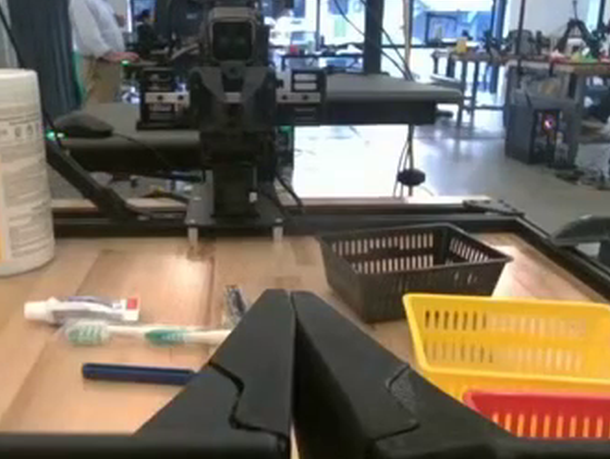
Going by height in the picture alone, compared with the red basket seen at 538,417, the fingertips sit higher.
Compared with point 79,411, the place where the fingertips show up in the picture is higher.
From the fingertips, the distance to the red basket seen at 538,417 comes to 28.7 centimetres.
